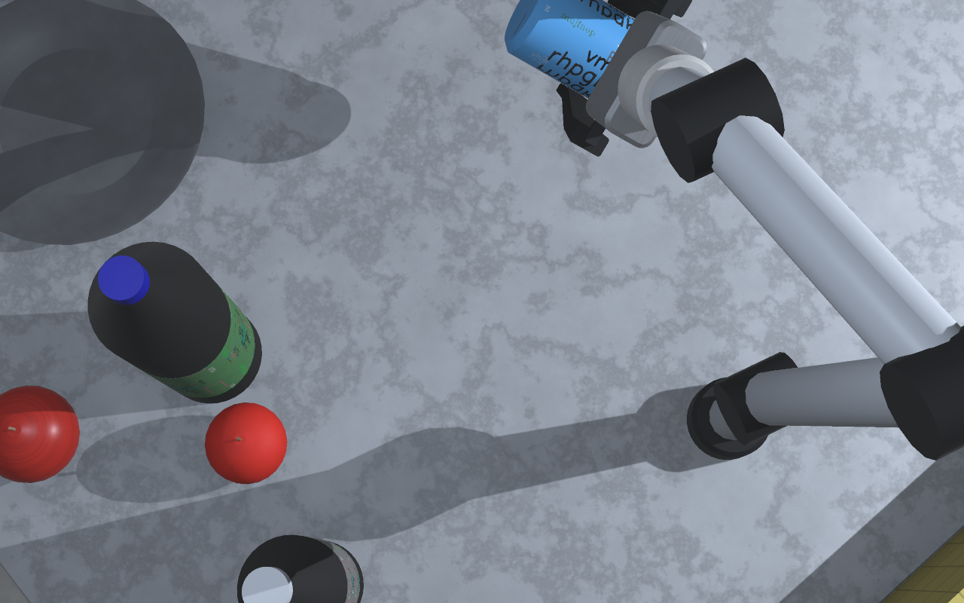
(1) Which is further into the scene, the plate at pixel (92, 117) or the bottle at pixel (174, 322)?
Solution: the plate
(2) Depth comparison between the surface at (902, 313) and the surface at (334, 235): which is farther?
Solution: the surface at (334, 235)
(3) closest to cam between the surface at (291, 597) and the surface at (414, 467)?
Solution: the surface at (291, 597)
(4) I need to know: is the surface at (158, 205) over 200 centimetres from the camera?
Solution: no
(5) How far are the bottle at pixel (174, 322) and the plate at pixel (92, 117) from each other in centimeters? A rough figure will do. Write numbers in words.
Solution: thirty-seven centimetres
